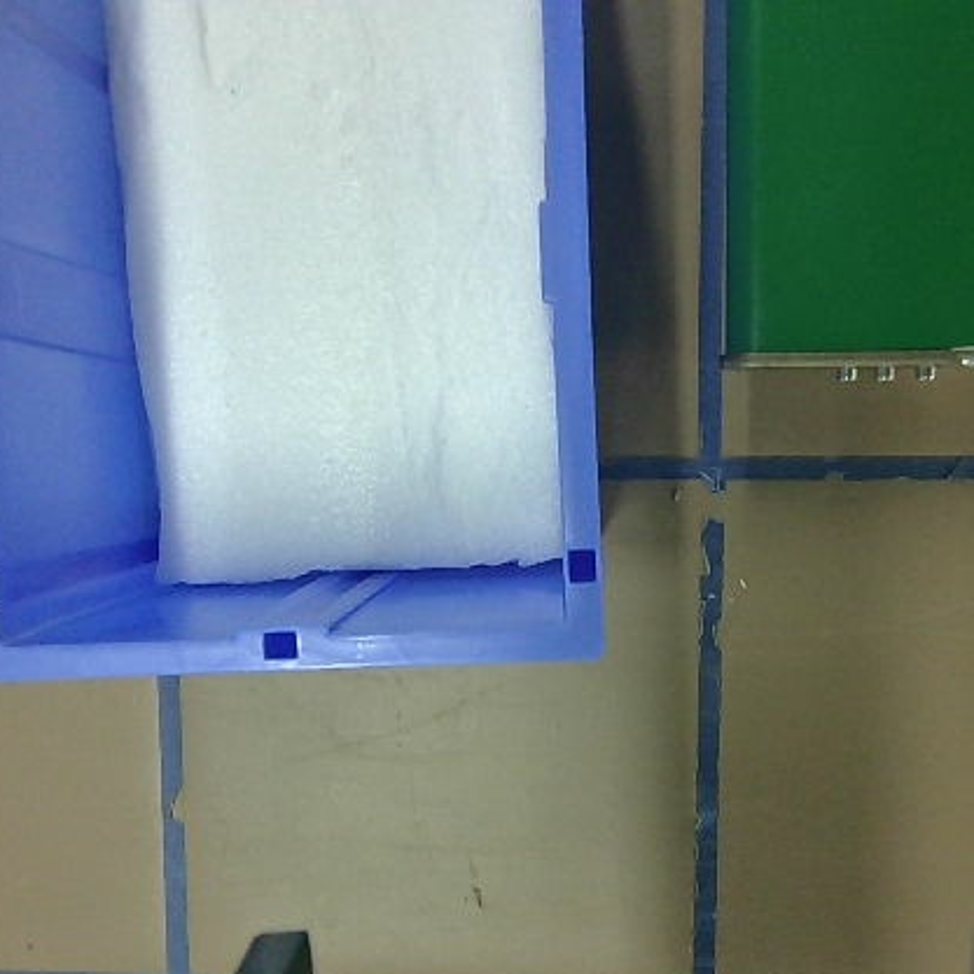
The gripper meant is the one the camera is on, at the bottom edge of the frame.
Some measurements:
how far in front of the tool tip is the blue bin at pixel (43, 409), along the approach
21.6 cm
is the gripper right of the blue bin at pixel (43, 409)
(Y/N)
Y
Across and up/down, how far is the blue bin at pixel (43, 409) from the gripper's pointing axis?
left by 18.6 cm, up by 8.6 cm
